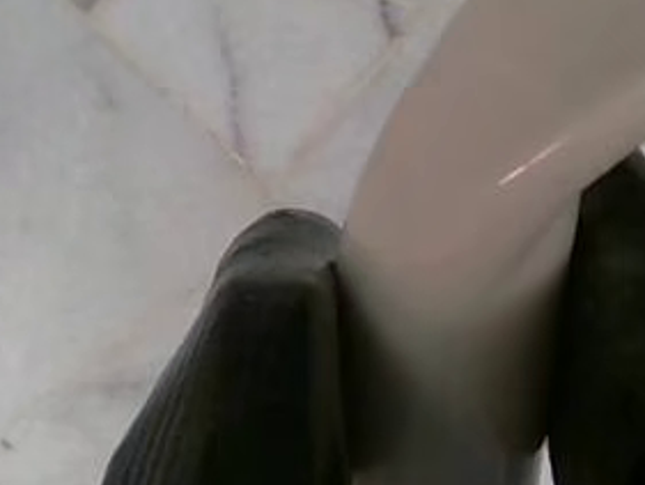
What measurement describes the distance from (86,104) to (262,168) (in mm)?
145

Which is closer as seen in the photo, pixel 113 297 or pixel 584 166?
pixel 584 166

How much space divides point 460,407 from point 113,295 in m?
0.639

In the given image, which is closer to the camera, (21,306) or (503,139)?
(503,139)

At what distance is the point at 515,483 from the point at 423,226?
3.5 centimetres

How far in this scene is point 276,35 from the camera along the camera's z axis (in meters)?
0.722

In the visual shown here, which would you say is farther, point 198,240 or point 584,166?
point 198,240

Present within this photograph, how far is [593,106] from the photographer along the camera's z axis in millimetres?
61

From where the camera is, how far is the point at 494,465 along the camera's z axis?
85 millimetres

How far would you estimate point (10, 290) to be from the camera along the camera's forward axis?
690mm

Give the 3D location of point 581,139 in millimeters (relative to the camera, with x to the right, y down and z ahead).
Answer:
(17, -7, 62)

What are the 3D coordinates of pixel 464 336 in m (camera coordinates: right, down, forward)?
(0.011, 0.007, 0.072)

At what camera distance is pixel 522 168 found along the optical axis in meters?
0.064

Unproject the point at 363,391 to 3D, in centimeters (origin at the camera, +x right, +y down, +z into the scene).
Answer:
(0.3, 1.2, 7.9)

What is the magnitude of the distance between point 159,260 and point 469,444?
2.072 feet

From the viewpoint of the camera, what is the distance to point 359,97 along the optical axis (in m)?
0.719

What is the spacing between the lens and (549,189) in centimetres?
6.5

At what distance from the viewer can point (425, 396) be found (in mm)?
76

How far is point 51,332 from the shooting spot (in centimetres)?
68.7
